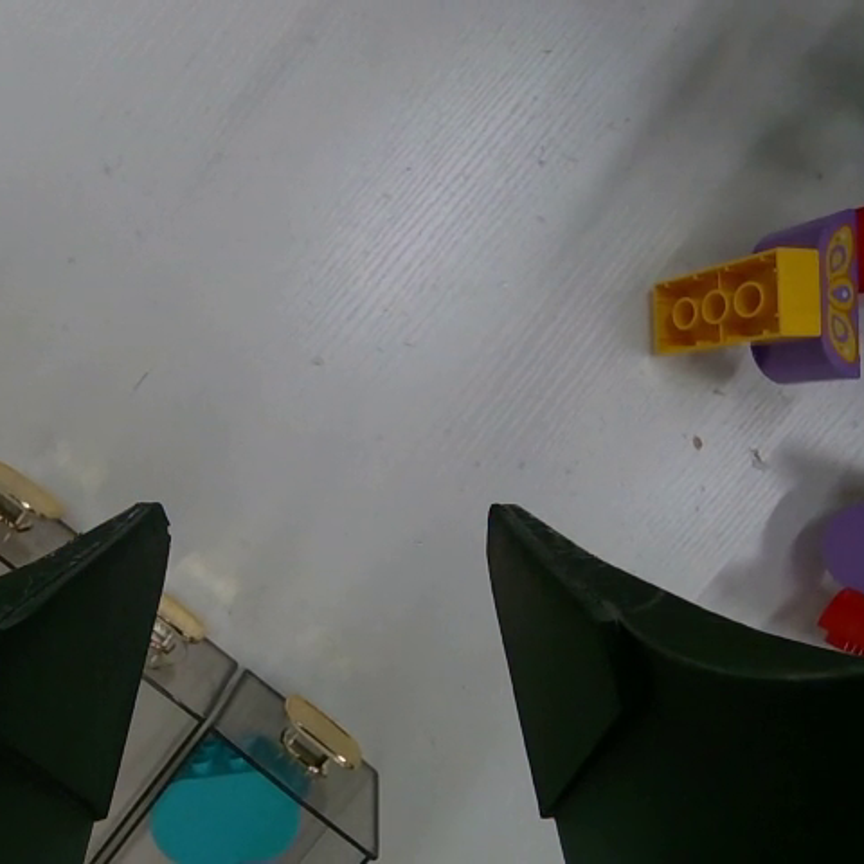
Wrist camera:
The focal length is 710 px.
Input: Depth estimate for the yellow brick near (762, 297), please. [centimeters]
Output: 25.6
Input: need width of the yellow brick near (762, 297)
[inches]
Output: 1.2
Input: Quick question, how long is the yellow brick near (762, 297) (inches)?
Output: 2.6
